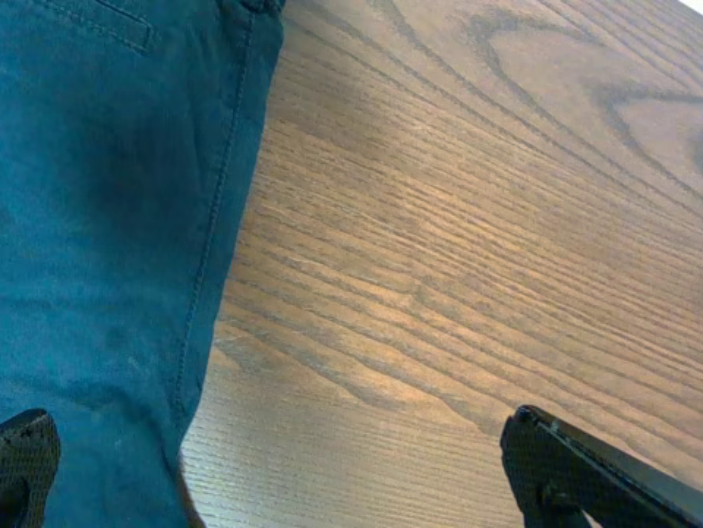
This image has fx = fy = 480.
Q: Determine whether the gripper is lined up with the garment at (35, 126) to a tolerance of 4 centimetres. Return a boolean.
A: false
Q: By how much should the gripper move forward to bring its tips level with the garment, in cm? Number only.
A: 12.3
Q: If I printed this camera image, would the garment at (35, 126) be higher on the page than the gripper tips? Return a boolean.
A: true
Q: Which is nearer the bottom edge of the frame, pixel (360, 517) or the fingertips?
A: pixel (360, 517)
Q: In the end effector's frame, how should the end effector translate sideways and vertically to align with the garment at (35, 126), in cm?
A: 9.9 left, then 3.8 up
